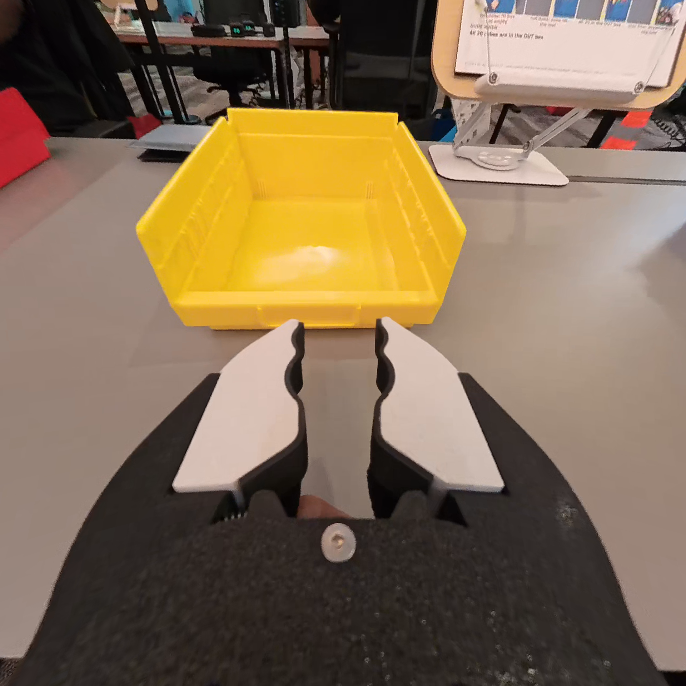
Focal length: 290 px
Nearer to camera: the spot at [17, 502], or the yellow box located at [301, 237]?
the spot at [17, 502]

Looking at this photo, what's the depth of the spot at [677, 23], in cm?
36.2 cm

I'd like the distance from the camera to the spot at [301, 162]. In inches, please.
15.1 in

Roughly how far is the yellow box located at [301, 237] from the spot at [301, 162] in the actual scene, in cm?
11.3 cm

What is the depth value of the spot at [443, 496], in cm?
6.2 cm

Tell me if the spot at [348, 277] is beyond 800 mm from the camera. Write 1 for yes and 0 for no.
0

